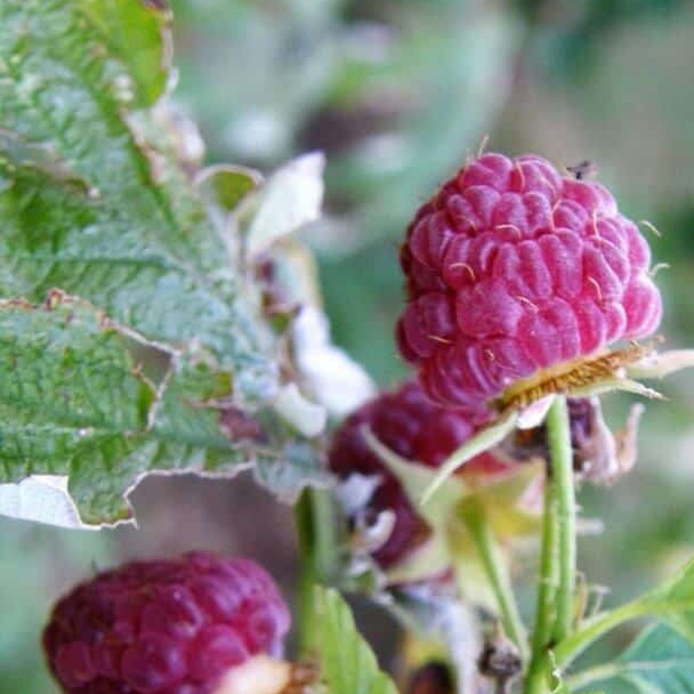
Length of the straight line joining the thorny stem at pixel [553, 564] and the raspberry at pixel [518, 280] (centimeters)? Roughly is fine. approx. 2 cm
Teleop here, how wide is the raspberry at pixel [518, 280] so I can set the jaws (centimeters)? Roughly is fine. approx. 2 cm
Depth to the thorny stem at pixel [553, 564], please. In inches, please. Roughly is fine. approx. 6 in
